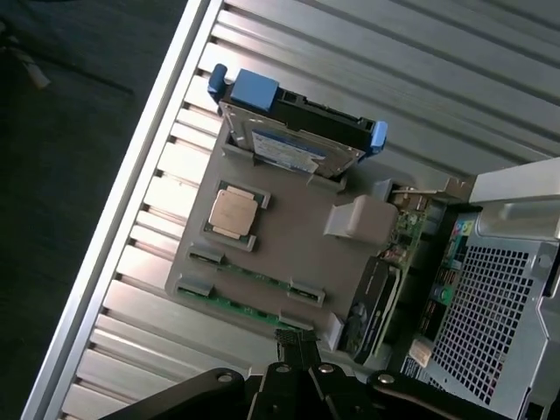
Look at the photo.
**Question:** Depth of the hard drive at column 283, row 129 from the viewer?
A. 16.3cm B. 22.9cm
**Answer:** B. 22.9cm

